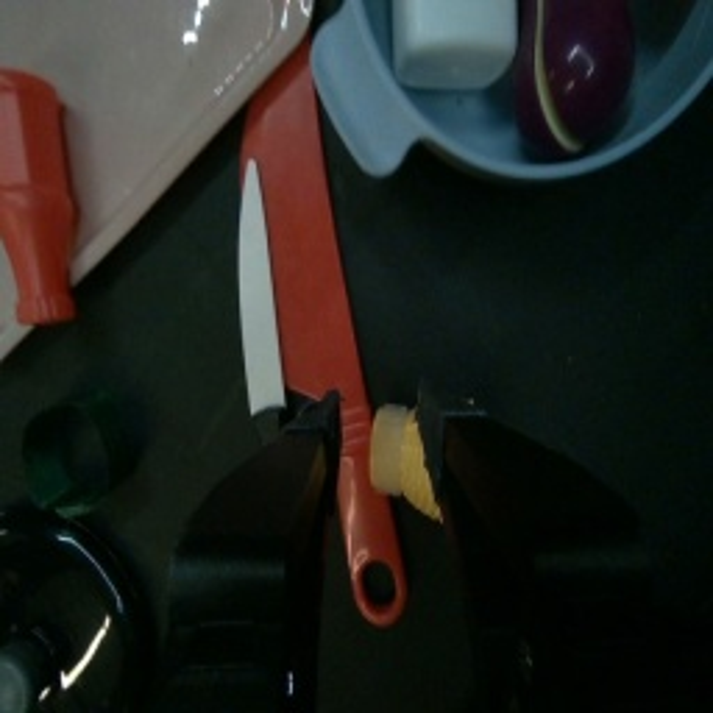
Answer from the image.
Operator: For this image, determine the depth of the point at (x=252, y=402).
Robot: 18.2 centimeters.
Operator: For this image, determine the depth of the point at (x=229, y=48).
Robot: 17.7 centimeters.
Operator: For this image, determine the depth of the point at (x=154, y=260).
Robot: 18.9 centimeters.
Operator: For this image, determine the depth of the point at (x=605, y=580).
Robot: 7.1 centimeters.
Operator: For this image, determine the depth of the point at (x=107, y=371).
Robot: 19.6 centimeters.
